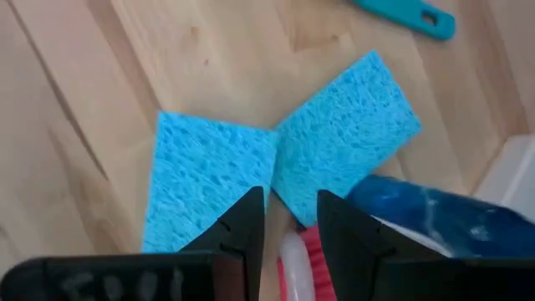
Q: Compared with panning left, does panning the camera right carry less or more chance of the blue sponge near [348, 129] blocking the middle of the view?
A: more
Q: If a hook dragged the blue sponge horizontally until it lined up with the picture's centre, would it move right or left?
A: left
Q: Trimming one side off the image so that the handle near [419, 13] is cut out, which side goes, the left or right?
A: right
